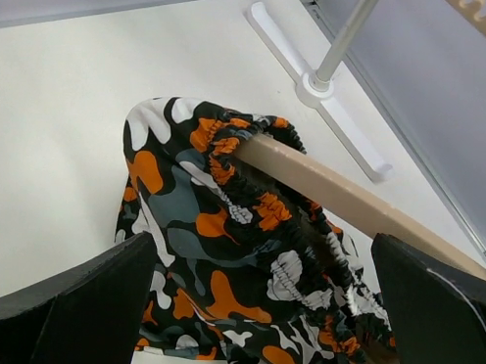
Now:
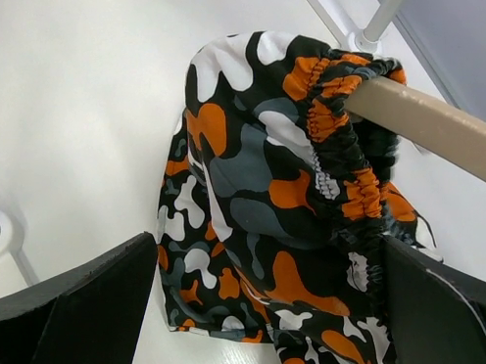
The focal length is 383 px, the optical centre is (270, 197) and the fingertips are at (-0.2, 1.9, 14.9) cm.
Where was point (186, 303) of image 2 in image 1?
[141, 324]
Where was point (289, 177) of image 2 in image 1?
[212, 211]
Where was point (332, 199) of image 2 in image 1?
[248, 222]
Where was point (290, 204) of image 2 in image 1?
[213, 233]
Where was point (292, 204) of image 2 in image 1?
[215, 233]
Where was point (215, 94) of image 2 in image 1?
[146, 143]
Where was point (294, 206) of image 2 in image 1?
[217, 235]
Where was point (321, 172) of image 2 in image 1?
[233, 205]
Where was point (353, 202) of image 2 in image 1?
[266, 217]
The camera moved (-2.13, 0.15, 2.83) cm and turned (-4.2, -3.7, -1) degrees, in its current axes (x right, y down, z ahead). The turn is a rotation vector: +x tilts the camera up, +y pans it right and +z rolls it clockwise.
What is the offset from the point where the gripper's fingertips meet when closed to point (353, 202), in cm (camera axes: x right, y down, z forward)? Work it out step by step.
Match in image 1: (266, 217)
Lens distortion: small
Corrected for the turn = (266, 217) rotated by (4.2, 3.7, 1) degrees = (291, 189)
Disparity in x = 291 - 353 = -62 px
Pixels from centre = 291 - 270 = 21 px
Depth = (focal length * move right - pixels from centre * move ahead) / disparity = (383 * (-2.13) - 21 * 2.83) / (-62) = (-815.79 - 59.43) / (-62) = -875.22 / (-62) = 14.1 cm
Right of the camera = (x - centre x) * depth / focal length = (353 - 270) * 14.1 / 383 = 3.1 cm
Down from the camera = (y - centre y) * depth / focal length = (202 - 197) * 14.1 / 383 = 0.2 cm
Offset = (right, down, depth) - fingertips = (3.1, 0.2, 14.1) - (-0.2, 1.9, 14.9) = (3.3, -1.7, -0.8) cm
Would closing now pinch that exact spot? maybe
